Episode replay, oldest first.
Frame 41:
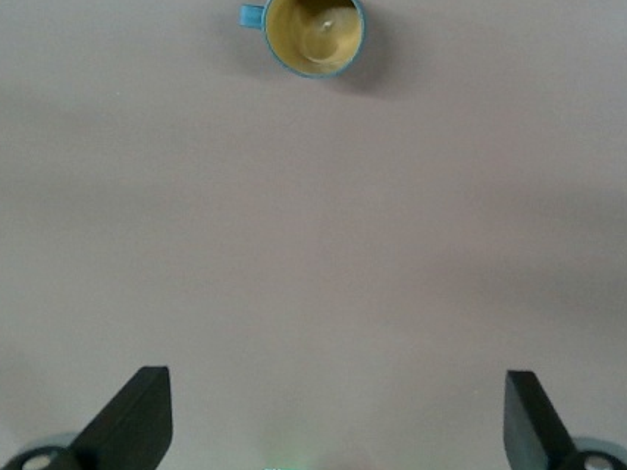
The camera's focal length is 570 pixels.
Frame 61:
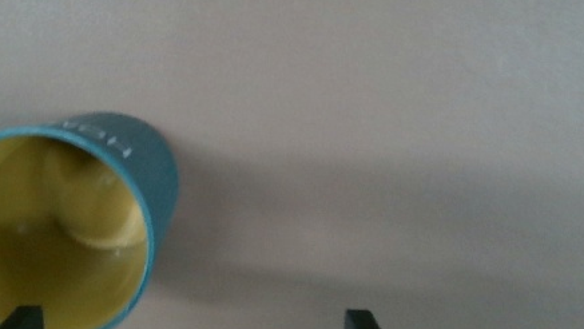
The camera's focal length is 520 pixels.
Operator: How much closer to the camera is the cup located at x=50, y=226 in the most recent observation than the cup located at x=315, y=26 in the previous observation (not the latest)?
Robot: 27.8 cm
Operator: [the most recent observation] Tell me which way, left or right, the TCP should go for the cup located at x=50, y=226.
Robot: Left
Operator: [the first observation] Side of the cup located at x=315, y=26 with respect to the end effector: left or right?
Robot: Left
